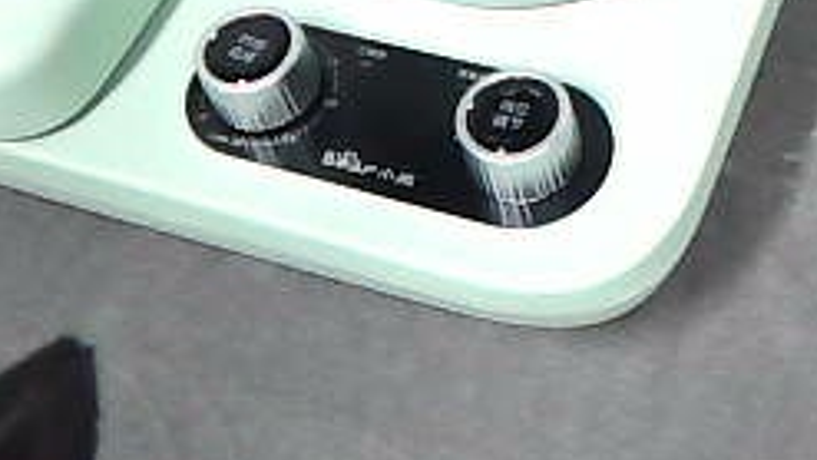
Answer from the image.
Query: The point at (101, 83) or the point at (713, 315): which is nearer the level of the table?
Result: The point at (713, 315) is lower.
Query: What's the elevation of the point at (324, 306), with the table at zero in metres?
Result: Its height is 0.000 metres.
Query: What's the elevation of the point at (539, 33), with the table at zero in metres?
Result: Its height is 0.055 metres.
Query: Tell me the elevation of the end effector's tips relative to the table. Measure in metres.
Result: The tips are 0.290 metres up.
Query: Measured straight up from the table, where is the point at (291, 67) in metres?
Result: Its height is 0.075 metres.
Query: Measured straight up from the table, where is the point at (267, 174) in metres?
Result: It's 0.055 metres up.
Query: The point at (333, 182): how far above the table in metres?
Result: It's 0.055 metres up.
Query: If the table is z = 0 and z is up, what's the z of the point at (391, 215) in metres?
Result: Its height is 0.054 metres.
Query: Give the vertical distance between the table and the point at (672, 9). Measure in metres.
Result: Its height is 0.055 metres.
